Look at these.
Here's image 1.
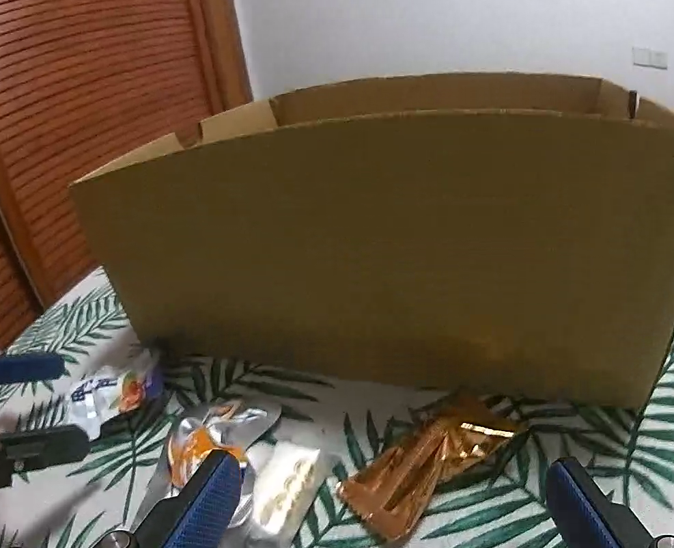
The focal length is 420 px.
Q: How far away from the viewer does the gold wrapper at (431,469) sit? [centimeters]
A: About 12.9 cm from the camera.
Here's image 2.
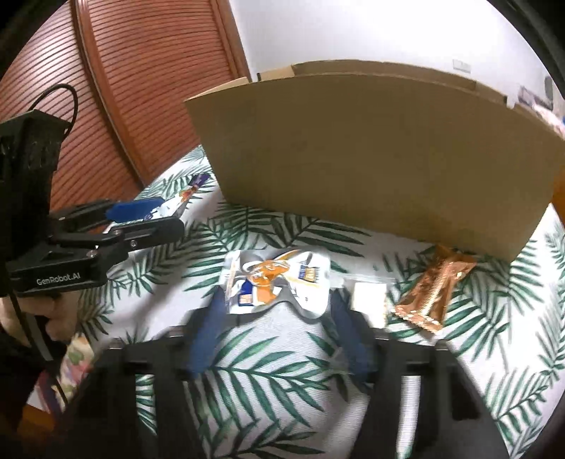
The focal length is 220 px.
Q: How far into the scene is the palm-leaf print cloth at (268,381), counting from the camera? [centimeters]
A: Maybe 10.7 cm.
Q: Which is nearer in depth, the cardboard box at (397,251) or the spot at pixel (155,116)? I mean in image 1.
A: The nearer one is the cardboard box at (397,251).
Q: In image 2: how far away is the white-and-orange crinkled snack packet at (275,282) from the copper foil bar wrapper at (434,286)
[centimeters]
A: Somewhere around 10.6 cm.
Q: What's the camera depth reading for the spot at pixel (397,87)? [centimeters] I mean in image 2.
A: Roughly 8.0 cm from the viewpoint.
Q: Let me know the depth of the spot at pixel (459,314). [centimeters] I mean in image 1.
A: That's 15.5 cm.
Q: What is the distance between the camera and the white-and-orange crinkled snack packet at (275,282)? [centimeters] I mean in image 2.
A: The depth is 14.2 cm.
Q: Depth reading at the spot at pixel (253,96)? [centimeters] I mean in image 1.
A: 218.4 cm from the camera.
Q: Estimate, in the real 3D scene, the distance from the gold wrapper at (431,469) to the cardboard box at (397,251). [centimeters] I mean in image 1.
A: My estimate is 7.8 cm.
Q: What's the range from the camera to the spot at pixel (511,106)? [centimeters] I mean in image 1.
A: The camera is 30.3 cm from the spot at pixel (511,106).
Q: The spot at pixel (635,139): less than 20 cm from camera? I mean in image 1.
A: yes
